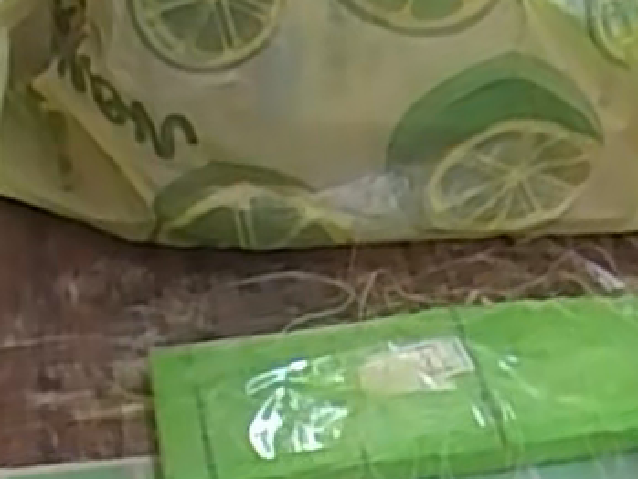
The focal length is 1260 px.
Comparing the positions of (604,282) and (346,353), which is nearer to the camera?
(346,353)

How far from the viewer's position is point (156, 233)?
434mm

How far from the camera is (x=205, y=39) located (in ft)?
1.292

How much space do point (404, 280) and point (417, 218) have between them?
2.2 cm

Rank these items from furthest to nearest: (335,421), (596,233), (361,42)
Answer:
(596,233) > (361,42) > (335,421)

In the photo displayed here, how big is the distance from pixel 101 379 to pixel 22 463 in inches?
1.42

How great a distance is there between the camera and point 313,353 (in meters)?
0.393

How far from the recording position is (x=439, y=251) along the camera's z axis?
453mm

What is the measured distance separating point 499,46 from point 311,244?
9.4cm

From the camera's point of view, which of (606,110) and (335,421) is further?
(606,110)

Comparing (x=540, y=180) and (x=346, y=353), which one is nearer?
(x=346, y=353)

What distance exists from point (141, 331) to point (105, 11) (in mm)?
104

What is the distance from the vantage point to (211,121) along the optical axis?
0.405 m

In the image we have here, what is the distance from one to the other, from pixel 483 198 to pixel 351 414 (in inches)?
4.13

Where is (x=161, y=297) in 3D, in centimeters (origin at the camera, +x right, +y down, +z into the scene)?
(-5.3, 1.9, 42.7)

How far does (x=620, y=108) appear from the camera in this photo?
43.4 centimetres

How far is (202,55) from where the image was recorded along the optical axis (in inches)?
15.58

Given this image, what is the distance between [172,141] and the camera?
0.404m

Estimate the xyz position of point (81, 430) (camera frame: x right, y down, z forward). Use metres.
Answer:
(-0.070, 0.056, 0.380)

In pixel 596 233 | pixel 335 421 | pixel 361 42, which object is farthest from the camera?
pixel 596 233

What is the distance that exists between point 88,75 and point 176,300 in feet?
0.267

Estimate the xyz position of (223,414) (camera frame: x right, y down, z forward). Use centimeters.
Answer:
(-2.8, 5.0, 37.2)

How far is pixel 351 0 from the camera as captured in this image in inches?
15.69
